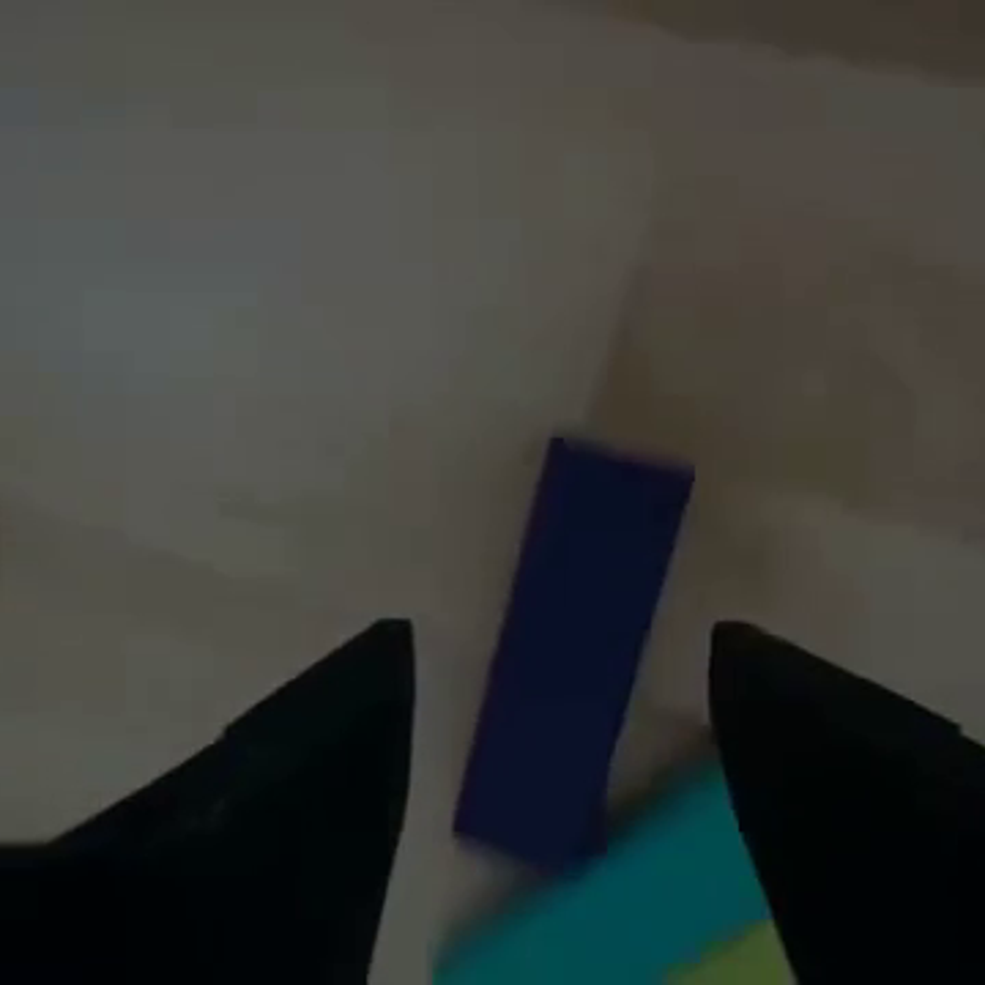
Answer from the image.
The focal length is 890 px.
(1) What's the distance between the gripper's fingertips and the purple block near (567, 649)? Answer in a sentence.
Solution: The distance separating the purple block near (567, 649) from the fingertips is 4.2 cm.
